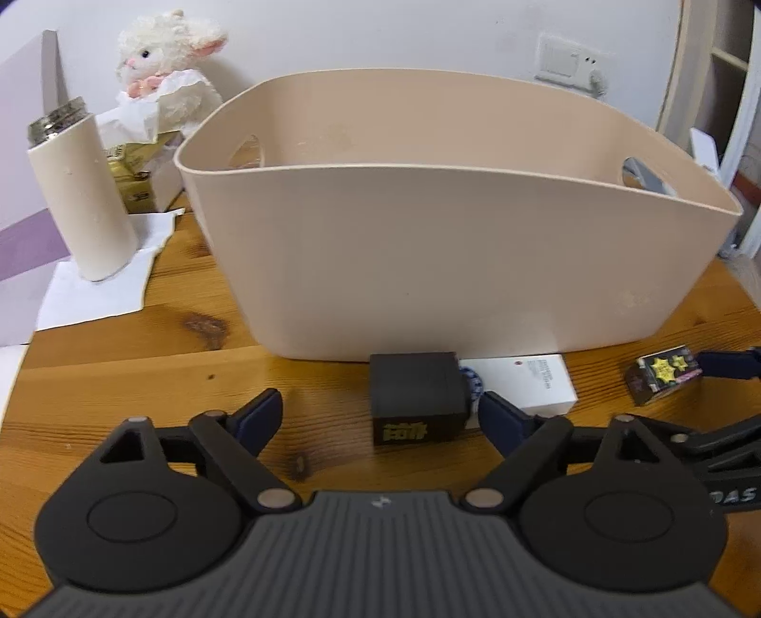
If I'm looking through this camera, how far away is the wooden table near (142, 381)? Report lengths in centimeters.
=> 18.0 cm.
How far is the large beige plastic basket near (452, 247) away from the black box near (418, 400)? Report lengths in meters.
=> 0.066 m.
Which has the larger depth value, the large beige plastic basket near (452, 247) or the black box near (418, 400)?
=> The black box.
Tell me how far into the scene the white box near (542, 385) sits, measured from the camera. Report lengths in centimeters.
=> 17.1 cm.
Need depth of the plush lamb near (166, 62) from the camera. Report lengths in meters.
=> 0.281 m.
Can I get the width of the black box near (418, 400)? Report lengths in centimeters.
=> 4.4 cm.
